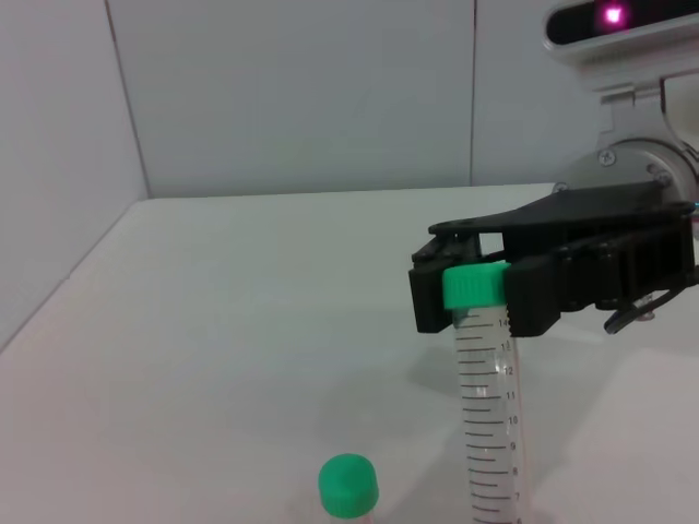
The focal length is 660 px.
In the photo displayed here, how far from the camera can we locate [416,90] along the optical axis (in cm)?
70.5

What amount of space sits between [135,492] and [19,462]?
0.276 feet

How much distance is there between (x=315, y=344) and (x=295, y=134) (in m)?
0.310

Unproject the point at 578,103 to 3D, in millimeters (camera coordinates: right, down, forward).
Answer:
(248, -171, 706)

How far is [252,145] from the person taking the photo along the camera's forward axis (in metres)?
0.742

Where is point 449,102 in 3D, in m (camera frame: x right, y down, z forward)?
(0.114, -0.174, 0.710)

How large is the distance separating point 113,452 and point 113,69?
0.430 m

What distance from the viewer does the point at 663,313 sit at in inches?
20.25

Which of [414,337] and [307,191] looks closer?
[414,337]

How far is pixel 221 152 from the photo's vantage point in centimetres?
74.7

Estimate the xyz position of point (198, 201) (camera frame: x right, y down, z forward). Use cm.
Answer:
(-16.4, -7.3, 76.0)

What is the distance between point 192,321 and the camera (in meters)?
0.540

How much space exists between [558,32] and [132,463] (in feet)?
1.095

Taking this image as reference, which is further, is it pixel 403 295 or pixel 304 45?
pixel 304 45

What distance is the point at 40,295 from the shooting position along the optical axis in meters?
0.565

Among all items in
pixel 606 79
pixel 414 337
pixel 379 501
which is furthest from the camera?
pixel 414 337

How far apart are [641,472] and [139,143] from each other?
59.5 centimetres

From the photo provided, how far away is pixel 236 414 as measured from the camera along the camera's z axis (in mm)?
438

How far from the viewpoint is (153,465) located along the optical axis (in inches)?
15.83

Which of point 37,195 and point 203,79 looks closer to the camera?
point 37,195

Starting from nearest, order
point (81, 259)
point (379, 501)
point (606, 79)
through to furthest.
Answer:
point (606, 79) < point (379, 501) < point (81, 259)

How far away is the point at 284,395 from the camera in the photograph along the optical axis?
0.451 metres

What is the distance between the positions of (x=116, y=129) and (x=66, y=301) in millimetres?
211
